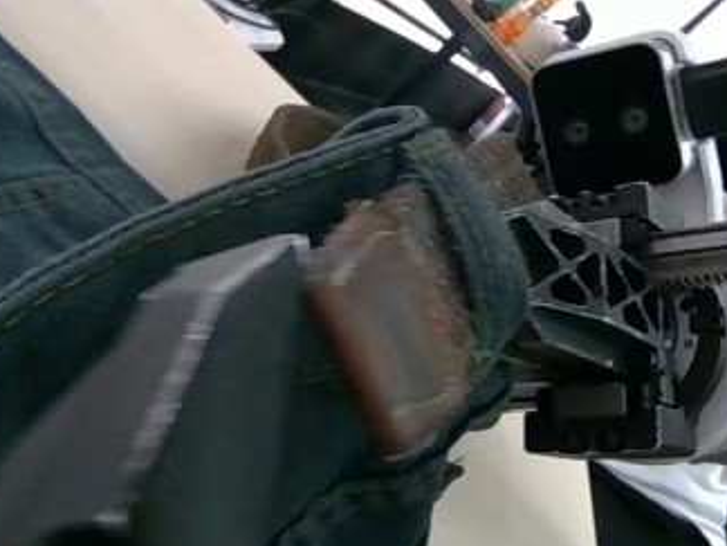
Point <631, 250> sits 213 mm from the camera.
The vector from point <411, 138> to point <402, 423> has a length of 47 mm.
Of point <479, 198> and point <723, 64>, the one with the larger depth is point <723, 64>.
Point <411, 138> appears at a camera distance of 140 mm.
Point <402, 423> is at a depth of 117 mm.
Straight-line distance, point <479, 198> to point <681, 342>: 97 mm.
